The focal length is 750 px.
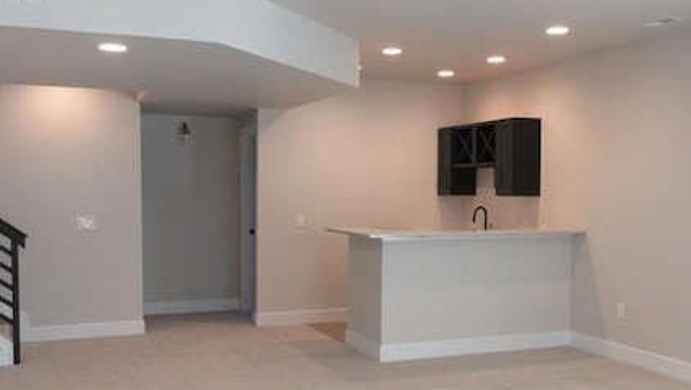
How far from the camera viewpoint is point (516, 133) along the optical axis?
22.6 feet

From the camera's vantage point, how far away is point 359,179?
7868 mm

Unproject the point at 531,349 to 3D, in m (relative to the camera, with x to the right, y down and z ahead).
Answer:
(1.60, 1.33, 6.33)

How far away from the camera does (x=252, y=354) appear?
241 inches

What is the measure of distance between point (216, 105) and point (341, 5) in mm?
2876

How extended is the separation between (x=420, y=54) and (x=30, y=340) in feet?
13.9

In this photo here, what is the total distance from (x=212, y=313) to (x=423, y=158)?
288 centimetres

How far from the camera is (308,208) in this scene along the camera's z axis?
7.68 m

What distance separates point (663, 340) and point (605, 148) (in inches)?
64.0

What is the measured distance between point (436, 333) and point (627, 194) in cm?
190

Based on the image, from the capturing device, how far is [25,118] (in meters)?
6.63

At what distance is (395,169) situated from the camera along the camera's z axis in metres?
8.00

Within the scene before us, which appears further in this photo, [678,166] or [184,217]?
[184,217]

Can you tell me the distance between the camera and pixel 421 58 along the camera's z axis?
6.63 meters

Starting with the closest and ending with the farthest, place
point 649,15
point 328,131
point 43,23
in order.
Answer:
point 43,23, point 649,15, point 328,131

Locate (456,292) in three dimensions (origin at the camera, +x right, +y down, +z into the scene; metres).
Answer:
(0.92, 0.81, 6.15)

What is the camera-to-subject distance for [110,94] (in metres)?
6.93

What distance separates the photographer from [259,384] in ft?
17.0

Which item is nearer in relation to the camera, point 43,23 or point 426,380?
point 43,23

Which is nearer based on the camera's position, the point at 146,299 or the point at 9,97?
the point at 9,97

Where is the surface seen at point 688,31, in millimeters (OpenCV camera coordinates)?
(2470, -1171, 5365)

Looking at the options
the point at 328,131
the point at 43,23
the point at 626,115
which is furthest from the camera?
the point at 328,131

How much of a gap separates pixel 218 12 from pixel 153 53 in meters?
0.58
